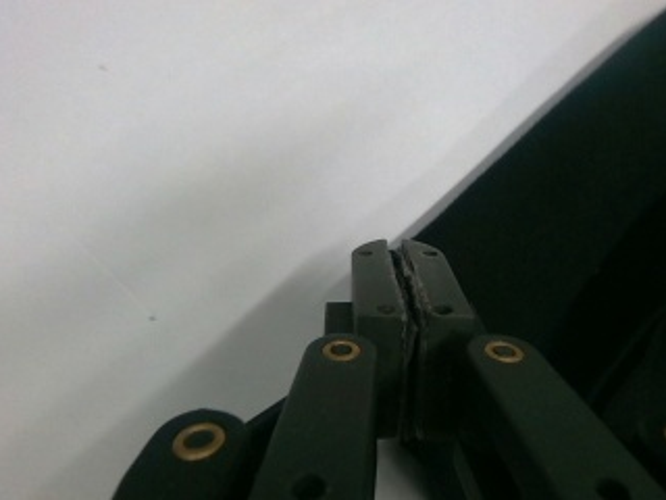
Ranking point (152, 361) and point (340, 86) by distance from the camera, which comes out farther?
point (340, 86)
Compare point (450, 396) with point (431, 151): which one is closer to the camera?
point (450, 396)
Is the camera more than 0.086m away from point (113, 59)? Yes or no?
yes
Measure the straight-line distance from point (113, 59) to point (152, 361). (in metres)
approx. 0.101m
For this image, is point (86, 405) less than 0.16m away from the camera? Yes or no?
yes
